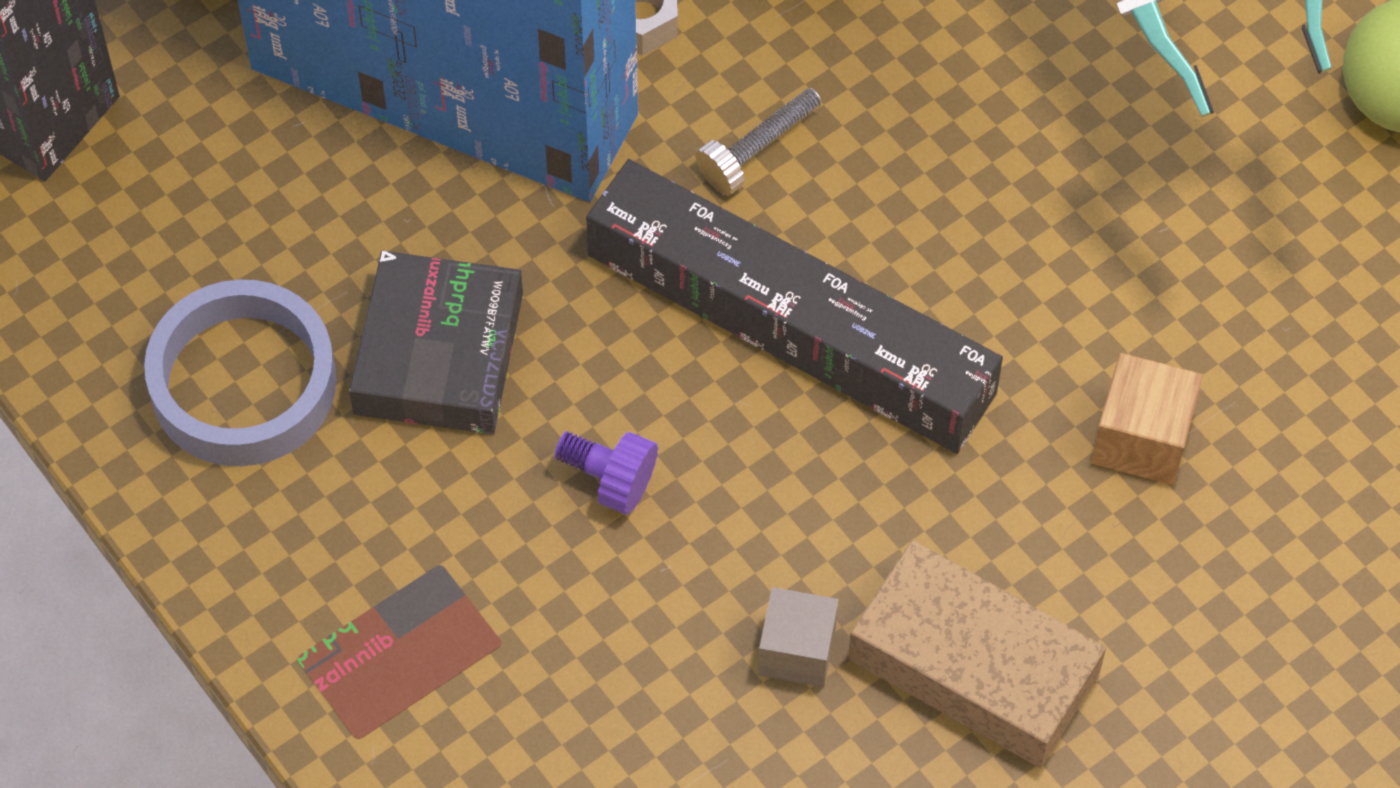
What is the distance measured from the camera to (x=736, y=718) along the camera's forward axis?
173.8cm

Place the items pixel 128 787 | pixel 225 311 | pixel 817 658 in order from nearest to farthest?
pixel 817 658
pixel 225 311
pixel 128 787

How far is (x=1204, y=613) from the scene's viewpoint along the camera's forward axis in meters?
1.764

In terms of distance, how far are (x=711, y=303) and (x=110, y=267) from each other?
0.312 metres

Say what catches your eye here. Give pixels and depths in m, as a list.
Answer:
- bolt [613,467]: 1.760 m

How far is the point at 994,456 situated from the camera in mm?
1804

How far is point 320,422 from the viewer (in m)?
1.808

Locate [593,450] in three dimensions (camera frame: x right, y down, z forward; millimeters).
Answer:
(-53, 28, 1775)

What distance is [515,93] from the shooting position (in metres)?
1.807

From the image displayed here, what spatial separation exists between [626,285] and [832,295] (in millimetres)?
116

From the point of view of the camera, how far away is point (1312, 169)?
74.12 inches

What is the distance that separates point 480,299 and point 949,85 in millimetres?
284

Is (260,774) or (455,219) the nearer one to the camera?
(455,219)

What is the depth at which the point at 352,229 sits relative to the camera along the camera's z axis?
1.864m

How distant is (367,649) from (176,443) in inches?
5.94

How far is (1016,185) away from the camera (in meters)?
1.877

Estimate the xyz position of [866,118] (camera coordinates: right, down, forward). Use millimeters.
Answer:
(88, -145, 1896)

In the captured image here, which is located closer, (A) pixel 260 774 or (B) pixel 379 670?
(B) pixel 379 670
